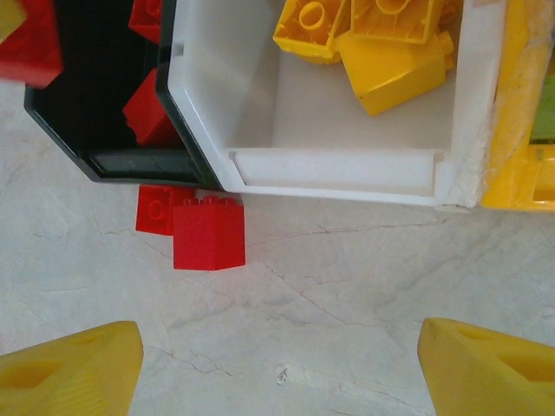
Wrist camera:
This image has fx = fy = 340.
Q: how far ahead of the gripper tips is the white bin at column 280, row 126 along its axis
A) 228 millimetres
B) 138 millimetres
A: B)
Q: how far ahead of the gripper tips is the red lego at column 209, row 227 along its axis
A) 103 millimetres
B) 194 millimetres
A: A)
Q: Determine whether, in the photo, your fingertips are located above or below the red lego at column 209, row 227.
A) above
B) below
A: B)
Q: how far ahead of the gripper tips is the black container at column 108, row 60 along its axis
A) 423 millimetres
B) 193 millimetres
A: B)
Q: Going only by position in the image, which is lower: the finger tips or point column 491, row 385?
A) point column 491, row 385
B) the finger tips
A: A)
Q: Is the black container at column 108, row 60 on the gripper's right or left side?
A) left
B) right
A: A)
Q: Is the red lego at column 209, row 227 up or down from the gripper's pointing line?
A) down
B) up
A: A)
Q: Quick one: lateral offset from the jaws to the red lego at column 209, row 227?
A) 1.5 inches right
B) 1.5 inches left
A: B)
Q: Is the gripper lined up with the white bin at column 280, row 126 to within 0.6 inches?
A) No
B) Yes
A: A)
